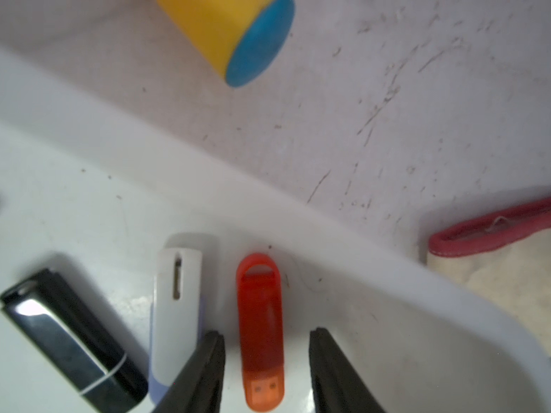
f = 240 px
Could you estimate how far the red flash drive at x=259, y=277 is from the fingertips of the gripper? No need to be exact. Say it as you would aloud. one inch
